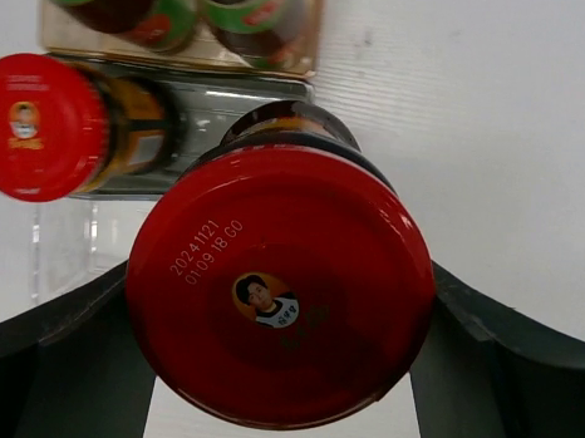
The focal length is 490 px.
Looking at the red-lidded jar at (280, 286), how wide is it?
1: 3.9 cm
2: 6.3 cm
2
